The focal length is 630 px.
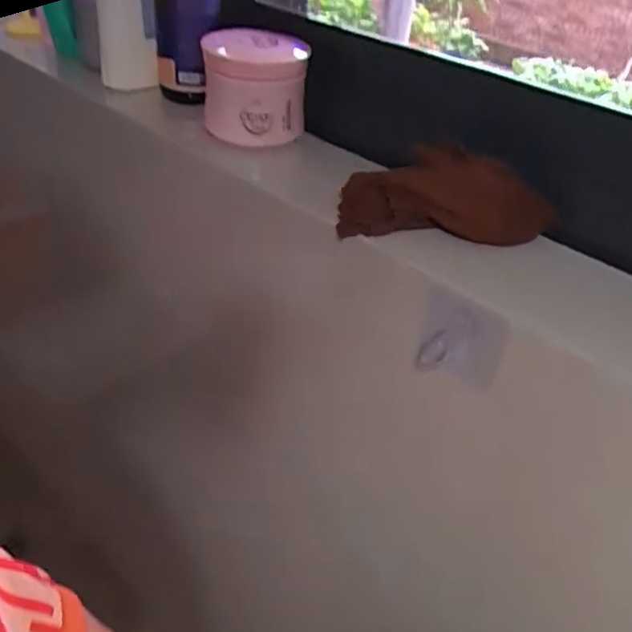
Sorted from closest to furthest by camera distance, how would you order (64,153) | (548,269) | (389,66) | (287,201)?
(548,269)
(287,201)
(389,66)
(64,153)

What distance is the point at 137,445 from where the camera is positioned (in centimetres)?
181.5

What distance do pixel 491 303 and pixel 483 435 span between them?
133mm

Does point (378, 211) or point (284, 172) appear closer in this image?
point (378, 211)

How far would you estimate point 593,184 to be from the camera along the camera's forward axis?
50.6cm

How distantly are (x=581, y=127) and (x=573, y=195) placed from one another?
0.186ft

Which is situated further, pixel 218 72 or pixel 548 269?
pixel 218 72

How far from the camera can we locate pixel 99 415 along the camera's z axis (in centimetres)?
192.0

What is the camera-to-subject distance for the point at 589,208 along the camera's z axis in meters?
0.508

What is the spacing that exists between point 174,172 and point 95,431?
1440 mm

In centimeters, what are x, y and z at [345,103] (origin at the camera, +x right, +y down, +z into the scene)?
(3.1, -22.5, 66.8)

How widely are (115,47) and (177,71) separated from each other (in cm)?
9.2

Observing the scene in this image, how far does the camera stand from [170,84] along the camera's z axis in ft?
2.326

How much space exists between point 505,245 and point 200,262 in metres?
0.471

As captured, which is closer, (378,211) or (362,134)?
(378,211)

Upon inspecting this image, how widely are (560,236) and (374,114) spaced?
0.273m

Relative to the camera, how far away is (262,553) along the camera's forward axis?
0.987 m

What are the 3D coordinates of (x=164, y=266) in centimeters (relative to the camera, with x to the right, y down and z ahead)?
(-23.5, -7.7, 98.3)

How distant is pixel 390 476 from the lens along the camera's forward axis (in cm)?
61.8

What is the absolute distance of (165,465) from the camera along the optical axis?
175.4 centimetres

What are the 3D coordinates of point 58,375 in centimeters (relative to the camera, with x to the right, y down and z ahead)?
(-80.7, 18.8, 198.6)

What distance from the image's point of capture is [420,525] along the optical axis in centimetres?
60.3

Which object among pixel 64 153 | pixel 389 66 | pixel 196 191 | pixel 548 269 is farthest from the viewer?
pixel 64 153
